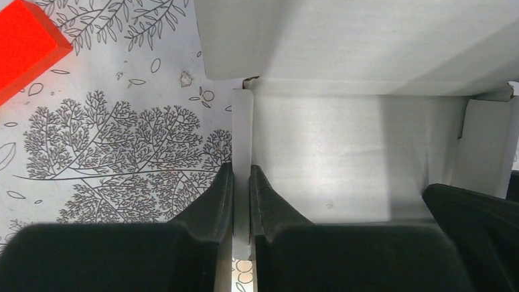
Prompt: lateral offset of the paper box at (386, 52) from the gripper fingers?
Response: About 2 inches to the right, I think.

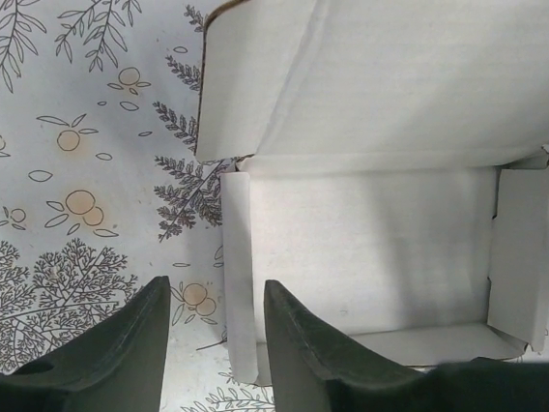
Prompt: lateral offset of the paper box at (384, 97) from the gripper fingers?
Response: About 2 inches to the right, I think.

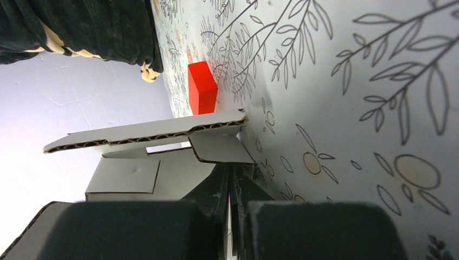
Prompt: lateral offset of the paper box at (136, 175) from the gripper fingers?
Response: About 2 inches to the left, I think.

